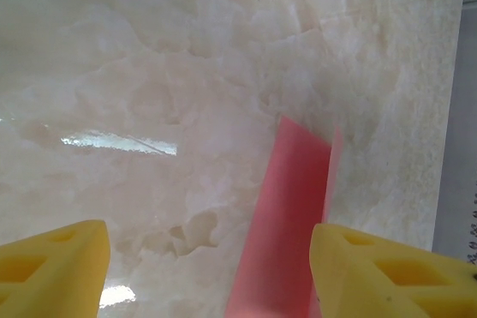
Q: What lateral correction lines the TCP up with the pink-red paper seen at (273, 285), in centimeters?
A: 5.5 centimeters to the right
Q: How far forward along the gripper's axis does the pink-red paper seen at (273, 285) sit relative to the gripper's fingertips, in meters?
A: ~0.125 meters
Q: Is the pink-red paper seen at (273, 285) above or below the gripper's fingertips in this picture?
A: below
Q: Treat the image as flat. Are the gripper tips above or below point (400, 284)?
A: above
